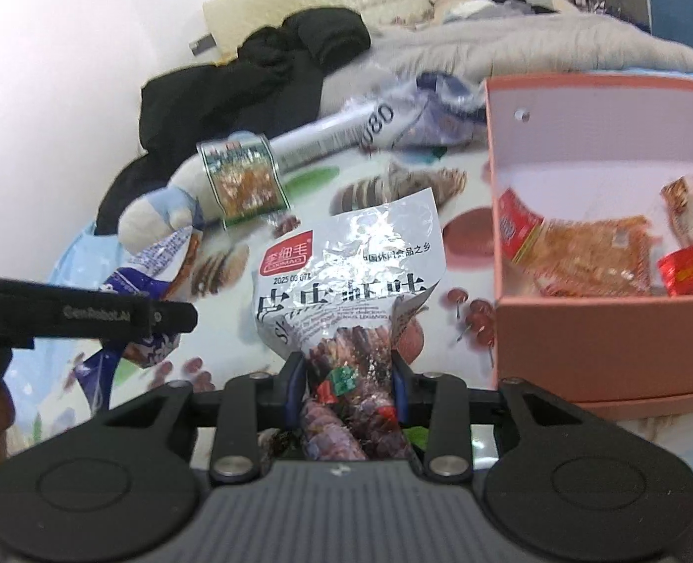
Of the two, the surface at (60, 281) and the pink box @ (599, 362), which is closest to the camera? The pink box @ (599, 362)
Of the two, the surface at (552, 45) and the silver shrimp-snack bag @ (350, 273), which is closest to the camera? The silver shrimp-snack bag @ (350, 273)
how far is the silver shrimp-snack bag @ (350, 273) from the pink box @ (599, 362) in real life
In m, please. Approx. 0.127 m
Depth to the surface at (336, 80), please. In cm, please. Approx. 67.9 cm
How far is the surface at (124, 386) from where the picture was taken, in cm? Approx. 35.0 cm
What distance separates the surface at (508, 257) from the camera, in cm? Approx. 27.7 cm
